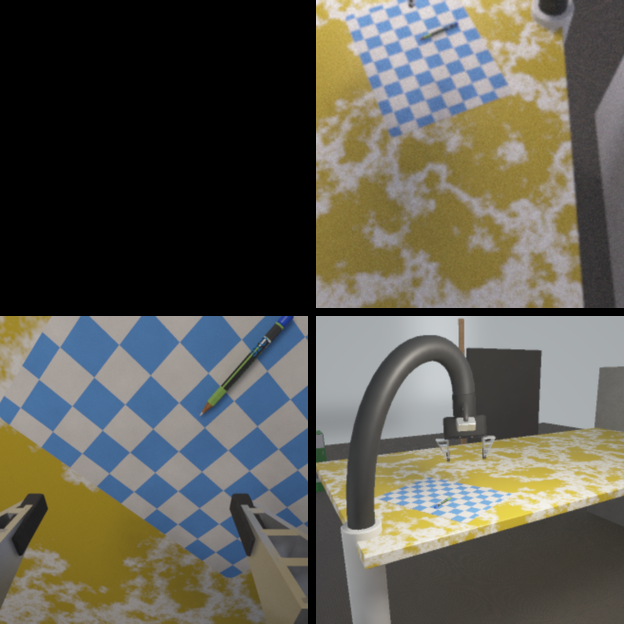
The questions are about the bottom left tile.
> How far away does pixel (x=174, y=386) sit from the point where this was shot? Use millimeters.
Around 210mm.
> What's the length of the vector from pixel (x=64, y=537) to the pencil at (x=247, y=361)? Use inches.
~10.6in
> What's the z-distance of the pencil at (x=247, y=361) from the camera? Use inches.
I'd estimate 7.5in.
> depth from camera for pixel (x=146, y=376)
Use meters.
Depth: 0.206m.
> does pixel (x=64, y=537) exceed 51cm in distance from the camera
No.
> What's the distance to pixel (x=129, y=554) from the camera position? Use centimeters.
Somewhere near 31.9cm.
